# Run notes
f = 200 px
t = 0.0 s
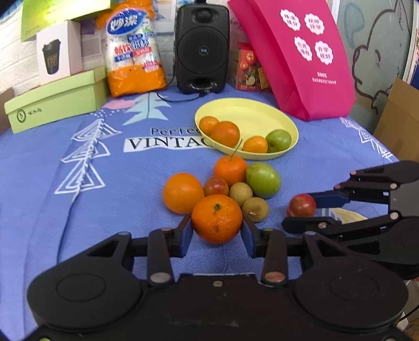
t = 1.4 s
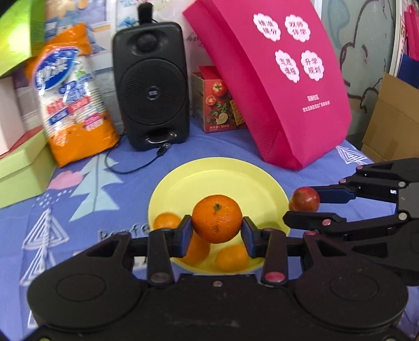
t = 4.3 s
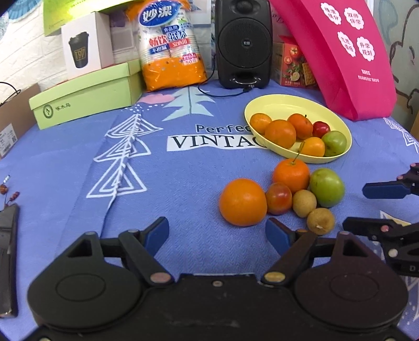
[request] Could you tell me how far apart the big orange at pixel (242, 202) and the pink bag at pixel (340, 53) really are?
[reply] 39.8 centimeters
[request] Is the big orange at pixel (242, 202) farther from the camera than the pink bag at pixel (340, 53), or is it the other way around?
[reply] the pink bag
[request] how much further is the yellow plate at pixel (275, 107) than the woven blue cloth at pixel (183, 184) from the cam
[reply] 13.2 centimeters
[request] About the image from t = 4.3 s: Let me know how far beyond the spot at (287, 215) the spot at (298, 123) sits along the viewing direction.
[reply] 7.3 centimeters
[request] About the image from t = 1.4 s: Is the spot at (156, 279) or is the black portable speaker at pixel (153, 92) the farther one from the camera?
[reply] the black portable speaker at pixel (153, 92)
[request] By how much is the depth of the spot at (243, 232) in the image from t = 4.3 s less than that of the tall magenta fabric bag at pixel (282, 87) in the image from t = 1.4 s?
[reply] 13.0 centimeters
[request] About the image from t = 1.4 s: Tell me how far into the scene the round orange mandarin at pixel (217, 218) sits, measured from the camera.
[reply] 13.2 centimeters
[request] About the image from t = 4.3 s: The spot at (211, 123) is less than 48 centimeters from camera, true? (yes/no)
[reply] yes
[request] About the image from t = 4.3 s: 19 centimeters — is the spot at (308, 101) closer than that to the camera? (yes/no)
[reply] no
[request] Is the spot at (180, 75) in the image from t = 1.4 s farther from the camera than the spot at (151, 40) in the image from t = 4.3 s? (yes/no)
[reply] no
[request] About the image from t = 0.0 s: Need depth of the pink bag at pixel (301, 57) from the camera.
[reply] 37.8 centimeters
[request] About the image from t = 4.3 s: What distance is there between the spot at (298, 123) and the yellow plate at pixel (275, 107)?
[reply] 10.3 centimeters
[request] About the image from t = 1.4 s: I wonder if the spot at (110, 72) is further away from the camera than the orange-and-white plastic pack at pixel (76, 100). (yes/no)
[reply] yes
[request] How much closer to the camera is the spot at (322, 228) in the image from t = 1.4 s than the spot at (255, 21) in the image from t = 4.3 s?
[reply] 18.2 centimeters
